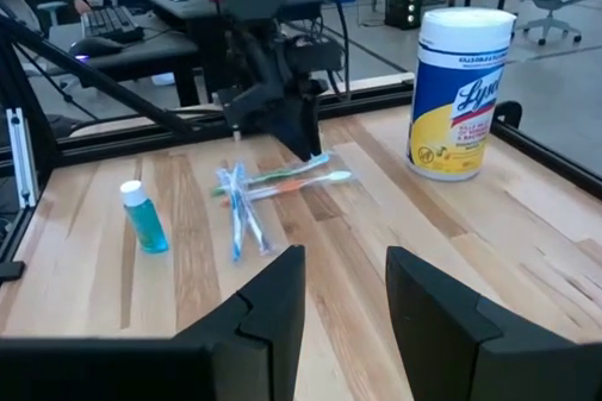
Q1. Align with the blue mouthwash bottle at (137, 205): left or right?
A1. left

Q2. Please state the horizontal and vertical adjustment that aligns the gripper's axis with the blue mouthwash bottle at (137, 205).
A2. 0.198 m left, then 0.101 m down

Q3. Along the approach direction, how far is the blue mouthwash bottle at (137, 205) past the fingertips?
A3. 0.294 m

